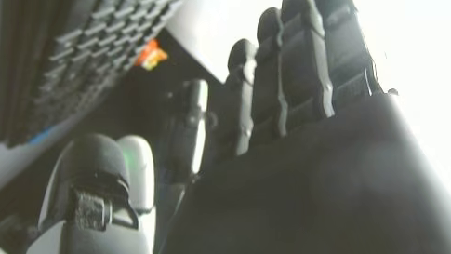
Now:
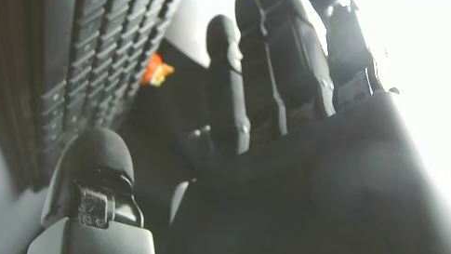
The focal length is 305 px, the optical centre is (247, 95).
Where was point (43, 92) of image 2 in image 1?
[59, 34]
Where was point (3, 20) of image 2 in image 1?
out of view
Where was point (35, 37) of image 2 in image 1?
out of view
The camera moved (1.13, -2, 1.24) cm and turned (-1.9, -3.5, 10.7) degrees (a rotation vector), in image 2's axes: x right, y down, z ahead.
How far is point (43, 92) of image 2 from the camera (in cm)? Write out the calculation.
Match in image 1: (59, 34)
Lens distortion: small
With the camera's turn undone = (59, 34) rotated by (1.9, 3.5, -10.7) degrees = (74, 59)
Shift in y = 59 - 92 = -33 px
Pixels from centre = 59 - 95 = -36 px
Depth = (focal length · move down - pixels from centre · move ahead) / shift = (305 · (-2) - (-36) · 1.24) / (-33) = (-610 - (-44.64)) / (-33) = -565.36 / (-33) = 17.1 cm
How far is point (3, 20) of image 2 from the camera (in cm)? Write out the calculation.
Match in image 1: out of view, so can't triangulate
Depth ≈ 11.7 cm
